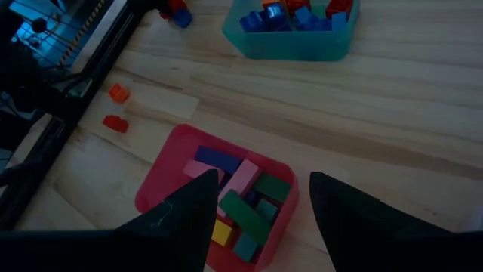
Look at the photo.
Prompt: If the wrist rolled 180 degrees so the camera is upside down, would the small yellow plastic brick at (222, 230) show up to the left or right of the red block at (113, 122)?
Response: left

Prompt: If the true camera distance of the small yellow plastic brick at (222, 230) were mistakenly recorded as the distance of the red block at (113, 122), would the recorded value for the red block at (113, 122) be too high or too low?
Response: too low

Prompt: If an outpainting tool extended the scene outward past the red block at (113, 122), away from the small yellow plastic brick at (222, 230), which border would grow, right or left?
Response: left

